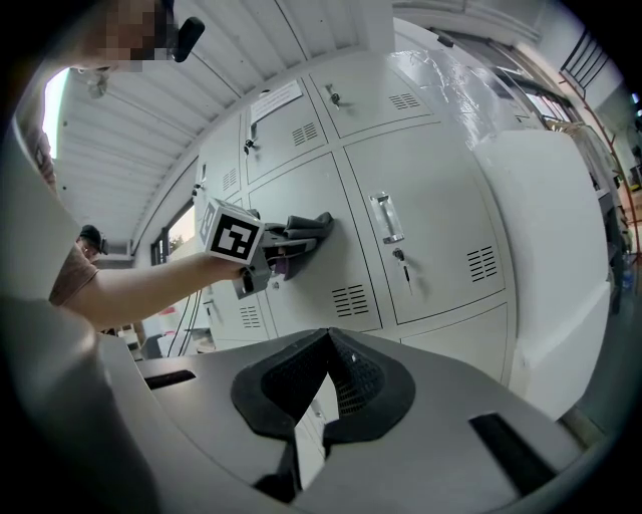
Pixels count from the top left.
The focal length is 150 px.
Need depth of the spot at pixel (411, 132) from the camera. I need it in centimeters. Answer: 27cm
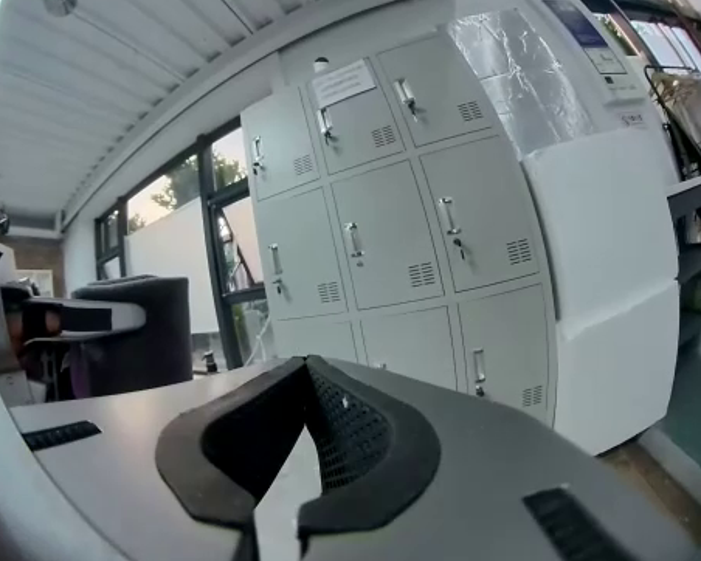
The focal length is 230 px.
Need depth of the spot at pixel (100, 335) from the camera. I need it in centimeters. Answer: 12cm
